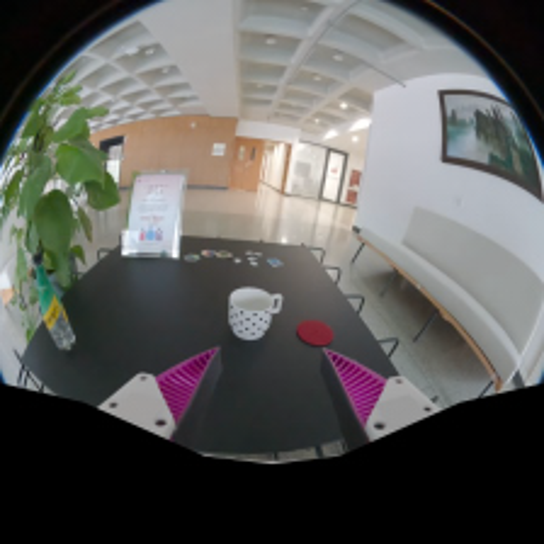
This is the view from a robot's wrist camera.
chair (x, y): [443, 280]
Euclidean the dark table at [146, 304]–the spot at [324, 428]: 47.5 cm
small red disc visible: yep
